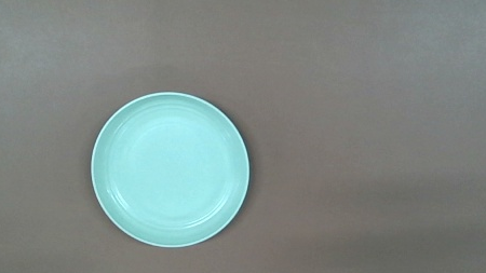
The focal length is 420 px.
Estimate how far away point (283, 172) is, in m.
0.553
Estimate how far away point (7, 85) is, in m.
0.532
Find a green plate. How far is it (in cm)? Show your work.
Position in the image: (170, 157)
Endpoints: (92, 169), (248, 169)
Size in the image = 248 − 92 = 156 px
Physical size ≈ 19.8 cm
Distance from the camera = focal length × physical size / size in the image = 420 × 19.8 / 156 = 53.3 cm
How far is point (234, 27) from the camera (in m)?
0.520
